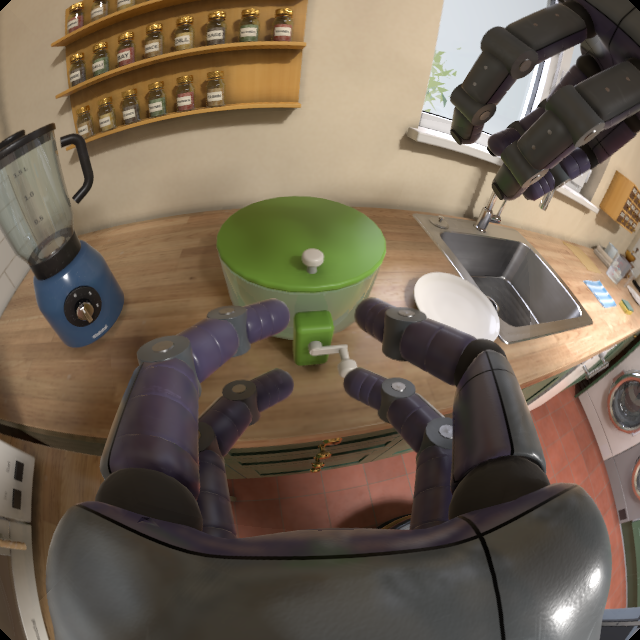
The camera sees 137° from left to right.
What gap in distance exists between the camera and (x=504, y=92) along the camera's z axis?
0.248 feet

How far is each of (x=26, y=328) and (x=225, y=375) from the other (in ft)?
1.823

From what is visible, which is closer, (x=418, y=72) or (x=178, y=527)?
(x=178, y=527)

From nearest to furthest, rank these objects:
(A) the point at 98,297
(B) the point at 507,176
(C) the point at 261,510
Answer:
(B) the point at 507,176
(A) the point at 98,297
(C) the point at 261,510

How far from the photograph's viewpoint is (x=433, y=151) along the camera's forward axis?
628 mm

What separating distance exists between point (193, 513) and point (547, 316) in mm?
1085

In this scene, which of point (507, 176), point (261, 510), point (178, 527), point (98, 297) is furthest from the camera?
point (261, 510)

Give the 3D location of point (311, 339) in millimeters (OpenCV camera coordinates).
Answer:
(-11, 25, 339)

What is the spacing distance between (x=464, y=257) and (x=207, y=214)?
0.825m

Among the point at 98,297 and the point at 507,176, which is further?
the point at 98,297

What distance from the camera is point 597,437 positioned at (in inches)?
43.20

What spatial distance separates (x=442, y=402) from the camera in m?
0.369

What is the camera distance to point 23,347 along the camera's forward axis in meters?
0.325

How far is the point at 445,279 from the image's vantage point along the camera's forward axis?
0.543m

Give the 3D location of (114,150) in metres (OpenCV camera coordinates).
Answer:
(-0.539, -0.445, 0.455)

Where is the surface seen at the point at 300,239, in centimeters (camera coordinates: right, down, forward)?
(-2.8, -11.6, 37.3)

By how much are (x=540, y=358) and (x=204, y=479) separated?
63.3 cm

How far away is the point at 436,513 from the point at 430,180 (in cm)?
86.4

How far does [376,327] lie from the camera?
0.124 m

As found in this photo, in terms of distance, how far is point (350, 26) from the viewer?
342 mm

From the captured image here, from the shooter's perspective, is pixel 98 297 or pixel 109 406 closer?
pixel 109 406

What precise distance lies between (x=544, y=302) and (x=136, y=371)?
3.601ft

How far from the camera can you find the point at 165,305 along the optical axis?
442 millimetres
